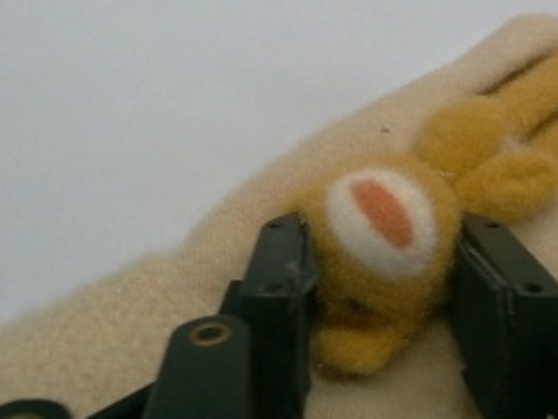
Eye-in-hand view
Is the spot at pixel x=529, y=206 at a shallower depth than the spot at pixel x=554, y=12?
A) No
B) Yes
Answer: B
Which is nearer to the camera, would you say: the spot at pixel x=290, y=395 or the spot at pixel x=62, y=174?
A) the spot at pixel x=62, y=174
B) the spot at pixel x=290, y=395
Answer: B
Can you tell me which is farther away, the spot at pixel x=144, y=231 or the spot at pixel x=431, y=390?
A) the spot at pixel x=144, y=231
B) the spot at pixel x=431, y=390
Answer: A
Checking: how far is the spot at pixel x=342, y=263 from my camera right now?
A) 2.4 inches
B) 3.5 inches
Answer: B
